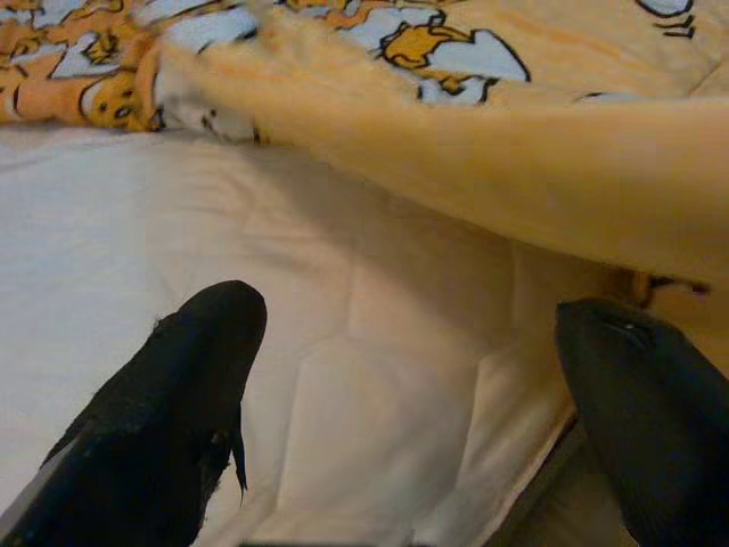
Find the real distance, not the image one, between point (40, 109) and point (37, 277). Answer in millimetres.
272 millimeters
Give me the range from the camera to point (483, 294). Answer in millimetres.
321 millimeters
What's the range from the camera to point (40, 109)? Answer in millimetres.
533 millimeters
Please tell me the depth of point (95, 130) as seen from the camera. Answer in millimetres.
517 millimeters
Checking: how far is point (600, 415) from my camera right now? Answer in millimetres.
81 millimeters
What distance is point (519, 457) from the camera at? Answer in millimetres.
328 millimeters
